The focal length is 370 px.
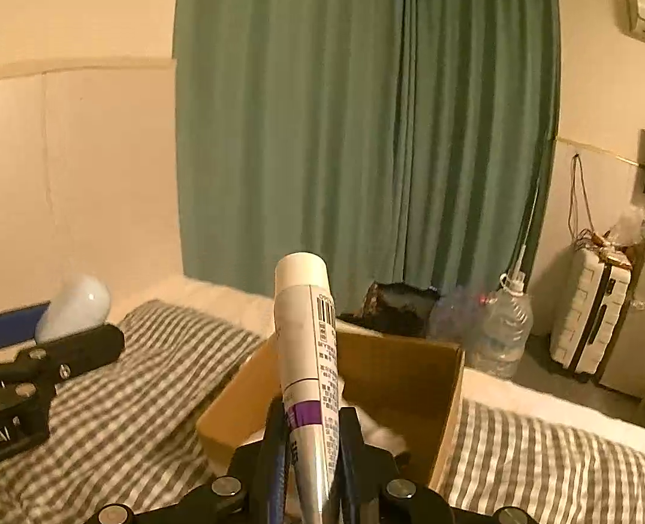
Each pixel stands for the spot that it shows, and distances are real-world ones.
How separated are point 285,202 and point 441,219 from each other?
4.101 feet

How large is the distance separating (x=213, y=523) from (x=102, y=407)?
44.6 centimetres

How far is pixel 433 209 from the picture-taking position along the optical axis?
2.238 meters

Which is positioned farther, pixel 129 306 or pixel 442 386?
pixel 129 306

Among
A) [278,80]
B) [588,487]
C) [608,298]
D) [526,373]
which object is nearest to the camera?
[588,487]

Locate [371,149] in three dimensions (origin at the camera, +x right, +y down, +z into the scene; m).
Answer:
(0.263, -0.607, 1.914)

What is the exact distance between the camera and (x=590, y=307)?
1416mm

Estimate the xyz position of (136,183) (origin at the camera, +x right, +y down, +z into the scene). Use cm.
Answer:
(-41.4, -18.9, 74.9)

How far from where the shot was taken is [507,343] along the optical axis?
148.8 centimetres

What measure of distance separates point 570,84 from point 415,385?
2109 millimetres

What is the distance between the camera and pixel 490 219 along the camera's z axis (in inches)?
81.58

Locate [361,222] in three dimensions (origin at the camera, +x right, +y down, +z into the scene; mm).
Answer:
(201, -207, 1898)

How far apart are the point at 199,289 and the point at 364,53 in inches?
55.74

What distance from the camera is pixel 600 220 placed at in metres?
1.643

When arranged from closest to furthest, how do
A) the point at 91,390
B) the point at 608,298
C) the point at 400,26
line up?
1. the point at 91,390
2. the point at 608,298
3. the point at 400,26

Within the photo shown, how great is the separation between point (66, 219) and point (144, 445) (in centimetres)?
48.8

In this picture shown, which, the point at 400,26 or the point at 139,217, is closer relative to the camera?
the point at 139,217

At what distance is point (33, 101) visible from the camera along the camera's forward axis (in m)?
0.482

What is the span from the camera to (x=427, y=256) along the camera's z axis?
2339mm

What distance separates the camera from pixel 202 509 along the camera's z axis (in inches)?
2.22

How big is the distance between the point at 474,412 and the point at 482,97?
203.5cm

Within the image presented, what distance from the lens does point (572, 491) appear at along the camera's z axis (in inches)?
10.78

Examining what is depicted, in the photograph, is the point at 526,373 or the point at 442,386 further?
the point at 526,373
